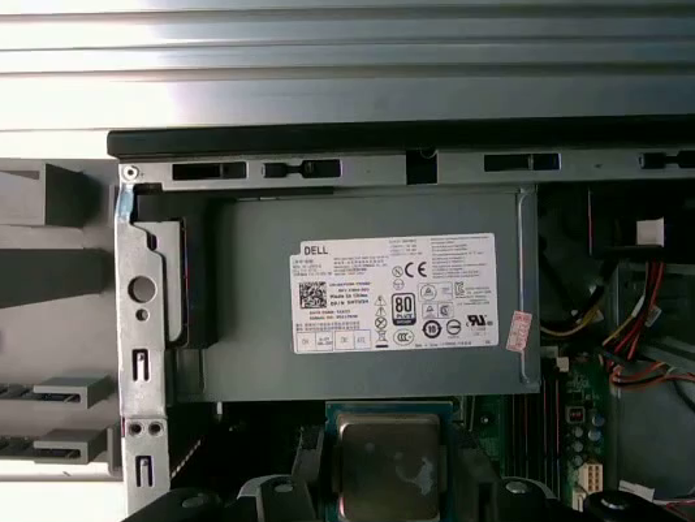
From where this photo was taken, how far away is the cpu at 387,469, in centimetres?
15.1 cm
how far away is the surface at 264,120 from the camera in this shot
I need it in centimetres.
35.1 cm
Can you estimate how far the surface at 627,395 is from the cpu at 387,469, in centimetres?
26.7 cm
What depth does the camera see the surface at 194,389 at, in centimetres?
19.7 cm
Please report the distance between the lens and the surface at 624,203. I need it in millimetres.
194 mm
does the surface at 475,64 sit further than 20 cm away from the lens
yep
